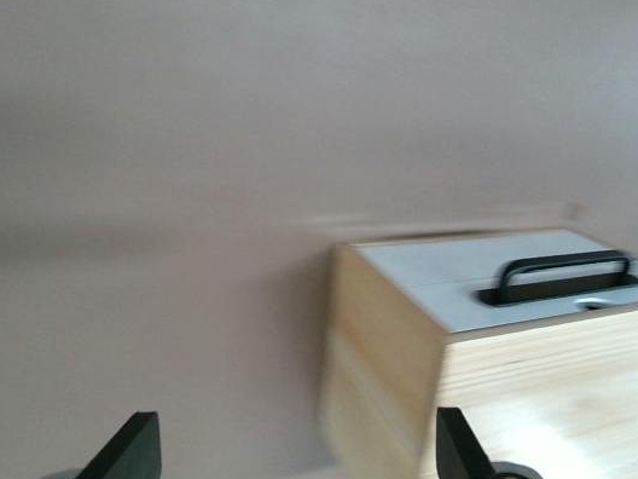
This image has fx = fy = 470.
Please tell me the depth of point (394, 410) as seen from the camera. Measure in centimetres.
Roughly 41.0 centimetres.
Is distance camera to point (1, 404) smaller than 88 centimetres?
Yes.
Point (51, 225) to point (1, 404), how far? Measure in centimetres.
Roughly 18.6 centimetres.
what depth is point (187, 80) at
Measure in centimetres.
Roughly 39.7 centimetres.
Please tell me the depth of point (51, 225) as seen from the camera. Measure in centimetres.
Roughly 40.1 centimetres.
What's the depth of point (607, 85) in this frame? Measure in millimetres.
Roughly 564 millimetres.
